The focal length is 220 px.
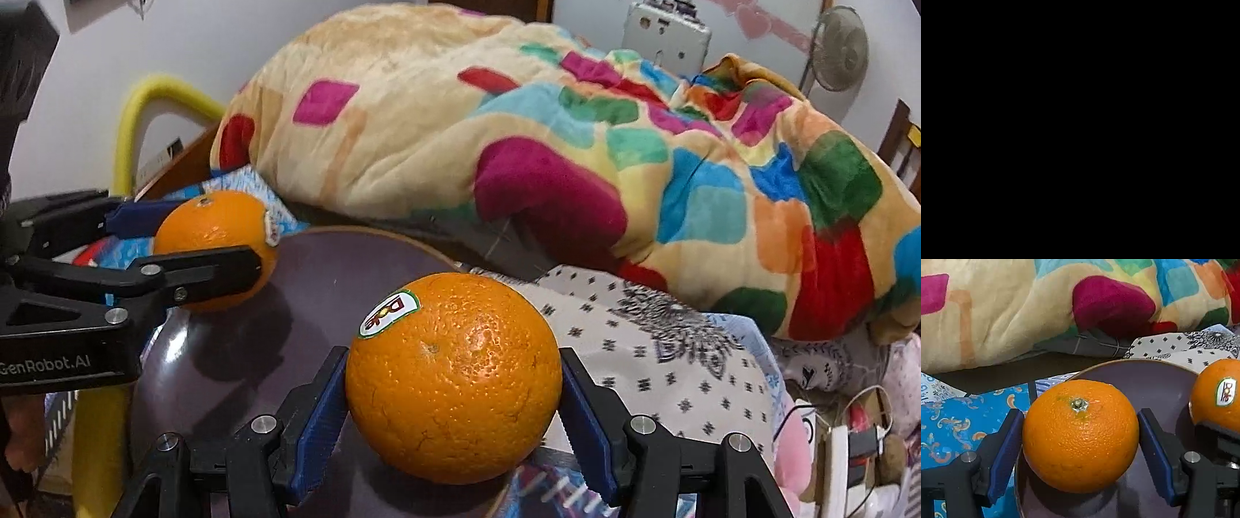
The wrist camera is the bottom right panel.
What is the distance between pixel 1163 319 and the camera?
40.5 cm

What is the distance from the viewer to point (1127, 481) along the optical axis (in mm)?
153

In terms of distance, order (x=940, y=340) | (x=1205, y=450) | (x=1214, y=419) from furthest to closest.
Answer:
(x=940, y=340) > (x=1205, y=450) > (x=1214, y=419)

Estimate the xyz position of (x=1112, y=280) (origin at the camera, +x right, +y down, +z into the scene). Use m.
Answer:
(0.050, -0.168, 0.316)

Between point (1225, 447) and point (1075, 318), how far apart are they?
0.897 ft

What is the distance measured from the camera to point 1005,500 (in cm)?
14.4

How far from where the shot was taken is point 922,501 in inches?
2.24

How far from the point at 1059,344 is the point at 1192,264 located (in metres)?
0.377

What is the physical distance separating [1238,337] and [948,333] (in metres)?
0.437

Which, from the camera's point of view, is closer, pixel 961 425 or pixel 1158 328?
pixel 961 425

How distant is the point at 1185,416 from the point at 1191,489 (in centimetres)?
12.8

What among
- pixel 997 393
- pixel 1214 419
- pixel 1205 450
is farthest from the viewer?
pixel 997 393

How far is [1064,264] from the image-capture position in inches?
12.43

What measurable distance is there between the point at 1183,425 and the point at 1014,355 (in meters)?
0.262

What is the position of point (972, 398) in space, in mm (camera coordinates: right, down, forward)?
(-98, 12, 187)

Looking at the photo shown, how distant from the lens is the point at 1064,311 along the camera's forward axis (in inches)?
12.35

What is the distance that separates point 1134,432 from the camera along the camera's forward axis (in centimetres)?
10.4

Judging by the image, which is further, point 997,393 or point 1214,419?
point 997,393

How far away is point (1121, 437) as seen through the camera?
0.098 metres

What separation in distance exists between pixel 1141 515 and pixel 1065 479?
0.280 feet

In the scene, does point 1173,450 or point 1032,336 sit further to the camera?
point 1032,336

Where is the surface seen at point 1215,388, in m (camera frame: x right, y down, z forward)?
(0.090, 0.003, 0.131)

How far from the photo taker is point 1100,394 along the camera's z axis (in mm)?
108
